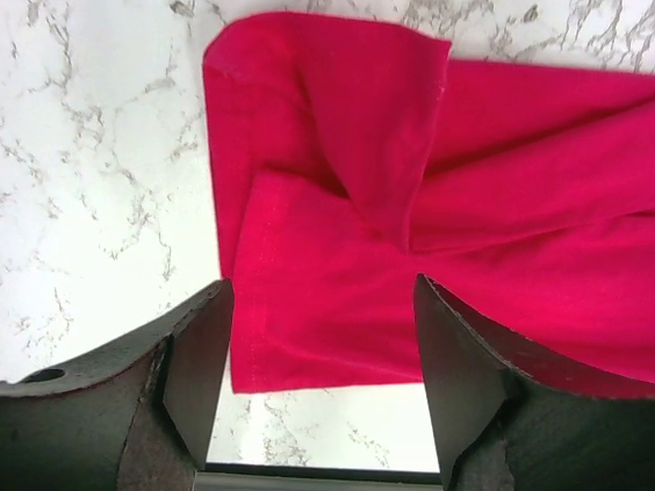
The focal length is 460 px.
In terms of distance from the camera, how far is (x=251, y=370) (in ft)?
0.903

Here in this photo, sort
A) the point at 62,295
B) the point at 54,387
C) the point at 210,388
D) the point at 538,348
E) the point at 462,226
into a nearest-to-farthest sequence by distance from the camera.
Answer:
the point at 54,387
the point at 538,348
the point at 210,388
the point at 462,226
the point at 62,295

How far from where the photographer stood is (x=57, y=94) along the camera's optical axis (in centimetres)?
22.7

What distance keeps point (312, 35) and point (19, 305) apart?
0.231m

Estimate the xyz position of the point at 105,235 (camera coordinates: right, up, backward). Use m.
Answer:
(-0.125, 0.006, -0.254)

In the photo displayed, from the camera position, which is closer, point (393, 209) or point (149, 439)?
point (149, 439)

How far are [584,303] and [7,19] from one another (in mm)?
335

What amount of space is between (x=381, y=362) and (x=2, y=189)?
0.233m

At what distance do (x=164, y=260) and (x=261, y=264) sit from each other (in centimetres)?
5.7

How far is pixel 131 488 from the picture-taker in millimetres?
76

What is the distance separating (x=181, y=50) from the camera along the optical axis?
0.219 meters

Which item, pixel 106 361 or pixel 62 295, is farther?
pixel 62 295

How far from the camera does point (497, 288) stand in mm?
255

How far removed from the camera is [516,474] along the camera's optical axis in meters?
0.072

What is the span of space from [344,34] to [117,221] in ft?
0.512

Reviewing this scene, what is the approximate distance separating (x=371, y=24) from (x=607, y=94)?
0.400 feet

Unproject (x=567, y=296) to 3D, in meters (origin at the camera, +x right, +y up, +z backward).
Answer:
(0.135, -0.029, -0.256)

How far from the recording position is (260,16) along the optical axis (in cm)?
21.0

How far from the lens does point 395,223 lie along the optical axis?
23.1 centimetres

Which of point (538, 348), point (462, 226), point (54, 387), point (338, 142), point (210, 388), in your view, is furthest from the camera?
point (462, 226)

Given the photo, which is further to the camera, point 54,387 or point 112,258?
point 112,258

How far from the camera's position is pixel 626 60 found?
218 mm

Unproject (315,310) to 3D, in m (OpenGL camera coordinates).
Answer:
(-0.007, -0.037, -0.263)
